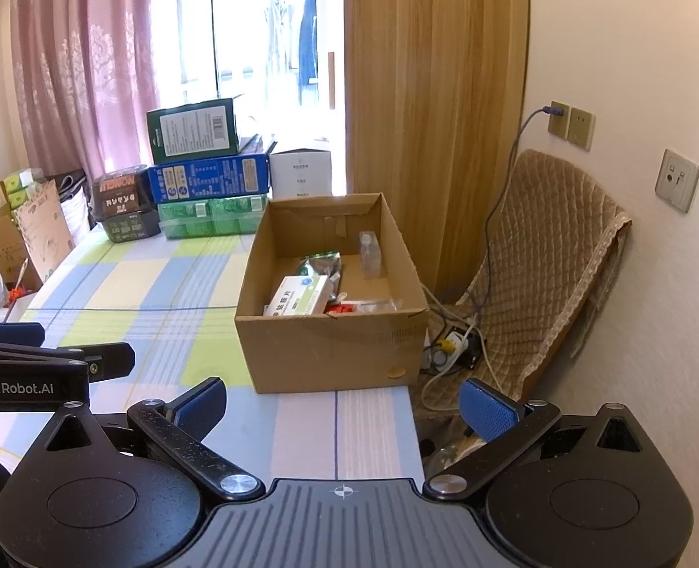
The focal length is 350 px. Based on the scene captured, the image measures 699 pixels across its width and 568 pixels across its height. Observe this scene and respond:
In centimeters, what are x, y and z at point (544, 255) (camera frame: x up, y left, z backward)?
(6.8, -45.2, -73.9)

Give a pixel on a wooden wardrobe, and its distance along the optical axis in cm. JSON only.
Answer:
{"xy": [433, 84], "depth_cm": 80.4}

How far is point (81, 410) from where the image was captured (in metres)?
0.07

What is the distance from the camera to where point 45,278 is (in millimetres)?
1129

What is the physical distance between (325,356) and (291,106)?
6.890 ft

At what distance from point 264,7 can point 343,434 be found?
2287mm

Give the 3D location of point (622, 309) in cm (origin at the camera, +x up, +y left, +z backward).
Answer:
(-4.6, -55.0, -56.5)

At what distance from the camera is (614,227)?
51.5 cm

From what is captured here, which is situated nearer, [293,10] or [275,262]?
[275,262]

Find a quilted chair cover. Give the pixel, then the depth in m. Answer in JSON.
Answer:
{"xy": [550, 271], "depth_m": 0.717}

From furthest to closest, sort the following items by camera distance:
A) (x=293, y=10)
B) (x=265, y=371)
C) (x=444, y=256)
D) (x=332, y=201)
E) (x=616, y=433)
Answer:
(x=293, y=10)
(x=444, y=256)
(x=332, y=201)
(x=265, y=371)
(x=616, y=433)

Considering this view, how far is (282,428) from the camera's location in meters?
0.40

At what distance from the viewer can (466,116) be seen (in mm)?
860

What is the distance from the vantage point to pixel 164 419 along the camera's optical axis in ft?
0.24

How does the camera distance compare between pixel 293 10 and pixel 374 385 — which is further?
pixel 293 10

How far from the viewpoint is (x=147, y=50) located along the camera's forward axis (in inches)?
48.64

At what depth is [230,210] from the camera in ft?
2.47

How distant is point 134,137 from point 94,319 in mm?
1410

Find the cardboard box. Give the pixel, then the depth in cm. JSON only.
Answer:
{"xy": [330, 352], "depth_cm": 40.3}

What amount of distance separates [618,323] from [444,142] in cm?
63.7
